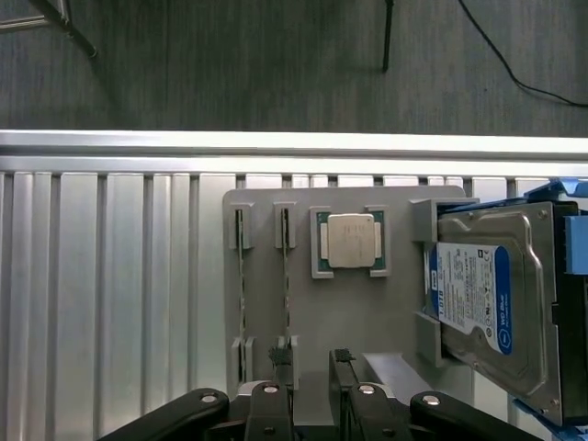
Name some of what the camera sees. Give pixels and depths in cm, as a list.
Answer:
- hard drive [487, 294]: 21.0 cm
- grey parts tray [368, 317]: 30.4 cm
- processor chip [353, 240]: 29.2 cm
- ram stick [286, 275]: 29.7 cm

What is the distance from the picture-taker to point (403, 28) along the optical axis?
3.904 ft

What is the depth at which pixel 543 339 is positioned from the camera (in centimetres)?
16.6

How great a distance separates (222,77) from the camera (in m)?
1.151

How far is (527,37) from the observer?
47.67 inches

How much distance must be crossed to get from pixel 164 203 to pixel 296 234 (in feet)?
0.383

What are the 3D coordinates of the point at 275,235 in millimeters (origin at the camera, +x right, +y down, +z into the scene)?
(-14, 9, 285)

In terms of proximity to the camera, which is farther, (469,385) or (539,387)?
(469,385)

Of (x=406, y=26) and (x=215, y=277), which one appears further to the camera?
(x=406, y=26)

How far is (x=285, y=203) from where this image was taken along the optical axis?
283mm

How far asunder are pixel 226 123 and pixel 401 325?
979 millimetres

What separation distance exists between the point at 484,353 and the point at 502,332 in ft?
0.084

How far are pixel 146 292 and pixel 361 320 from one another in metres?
0.185

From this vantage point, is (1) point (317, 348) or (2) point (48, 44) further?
(2) point (48, 44)

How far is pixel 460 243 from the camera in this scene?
0.239 m

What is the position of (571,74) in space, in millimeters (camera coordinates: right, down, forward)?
(942, -507, 1210)

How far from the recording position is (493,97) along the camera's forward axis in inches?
47.00

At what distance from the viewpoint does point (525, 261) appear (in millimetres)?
177
